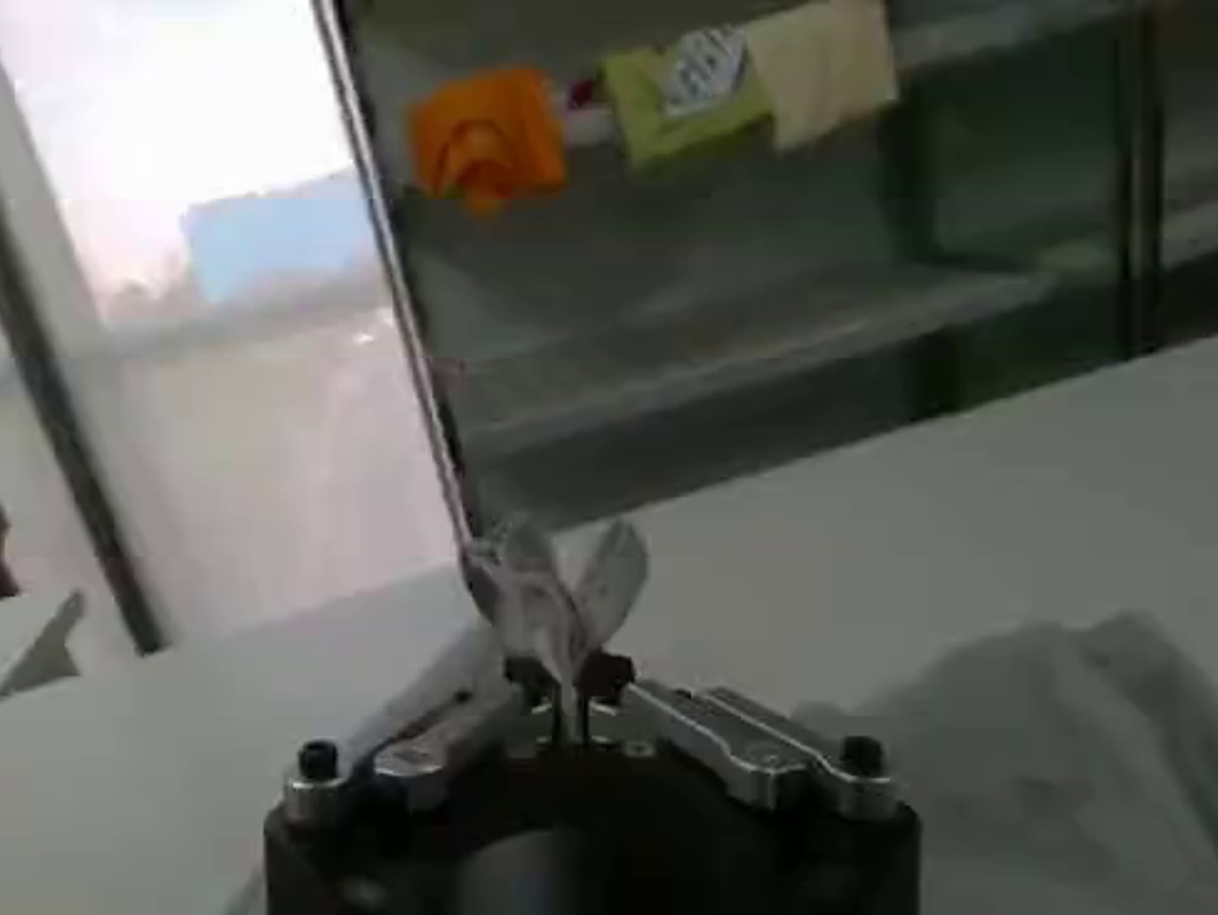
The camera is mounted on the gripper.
width across the orange garment located at [488, 133] (mm) = 182
the orange garment located at [488, 133] z distance from camera (mm) = 994
